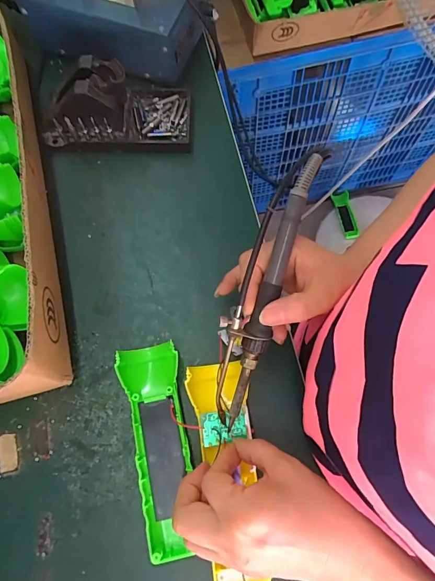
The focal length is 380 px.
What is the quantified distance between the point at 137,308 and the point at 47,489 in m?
0.168

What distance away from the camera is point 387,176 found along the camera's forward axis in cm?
116.4

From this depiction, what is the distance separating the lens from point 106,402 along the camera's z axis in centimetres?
33.5

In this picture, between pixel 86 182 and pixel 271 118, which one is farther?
pixel 271 118

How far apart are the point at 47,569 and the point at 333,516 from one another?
22.9 cm

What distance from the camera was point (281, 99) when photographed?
77.2 centimetres

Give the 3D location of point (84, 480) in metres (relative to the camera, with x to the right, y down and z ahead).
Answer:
(-0.110, 0.158, 0.316)

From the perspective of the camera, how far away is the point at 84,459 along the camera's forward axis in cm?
32.1

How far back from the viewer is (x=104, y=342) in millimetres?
351

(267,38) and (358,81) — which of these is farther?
(358,81)

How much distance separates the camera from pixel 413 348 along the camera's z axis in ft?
0.507

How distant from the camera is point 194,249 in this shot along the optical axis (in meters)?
0.380

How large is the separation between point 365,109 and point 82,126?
70.6cm

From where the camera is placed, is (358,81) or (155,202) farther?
(358,81)

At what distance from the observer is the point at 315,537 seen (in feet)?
0.712

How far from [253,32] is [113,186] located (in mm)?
433

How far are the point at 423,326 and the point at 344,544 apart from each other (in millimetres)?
145

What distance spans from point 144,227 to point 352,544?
31.4cm

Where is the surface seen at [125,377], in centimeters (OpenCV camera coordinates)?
(-7.7, 7.3, 31.7)

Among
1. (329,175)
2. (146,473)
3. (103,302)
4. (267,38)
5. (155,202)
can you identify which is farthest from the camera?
(329,175)

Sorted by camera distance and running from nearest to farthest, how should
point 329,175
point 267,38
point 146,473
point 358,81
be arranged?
point 146,473
point 267,38
point 358,81
point 329,175

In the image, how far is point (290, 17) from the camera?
2.037ft

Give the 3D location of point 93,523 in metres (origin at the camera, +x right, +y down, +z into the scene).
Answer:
(-0.100, 0.188, 0.306)
